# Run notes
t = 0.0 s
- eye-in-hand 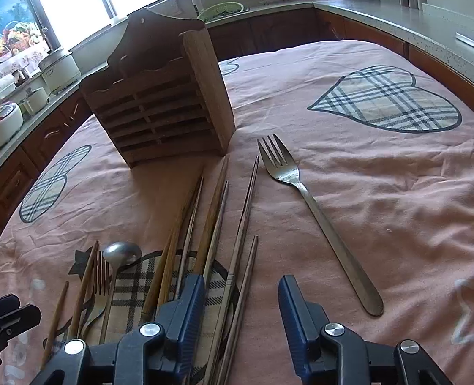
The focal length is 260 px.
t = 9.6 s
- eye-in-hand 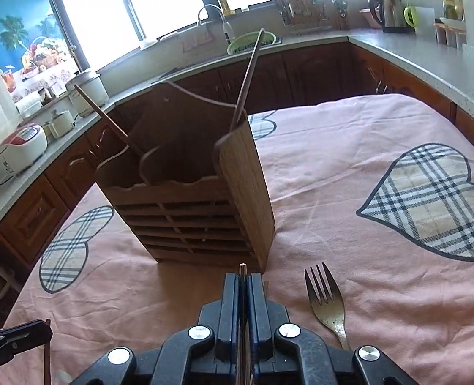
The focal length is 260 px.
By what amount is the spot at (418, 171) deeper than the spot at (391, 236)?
54 millimetres
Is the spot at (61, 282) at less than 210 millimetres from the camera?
no
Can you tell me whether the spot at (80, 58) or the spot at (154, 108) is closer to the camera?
the spot at (154, 108)
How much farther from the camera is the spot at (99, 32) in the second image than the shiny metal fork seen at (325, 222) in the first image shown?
1660 millimetres
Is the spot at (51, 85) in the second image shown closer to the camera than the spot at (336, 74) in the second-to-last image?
no
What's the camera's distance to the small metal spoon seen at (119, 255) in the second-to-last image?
210 millimetres
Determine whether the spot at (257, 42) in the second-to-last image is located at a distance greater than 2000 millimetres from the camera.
no
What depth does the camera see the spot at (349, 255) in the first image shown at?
160 millimetres
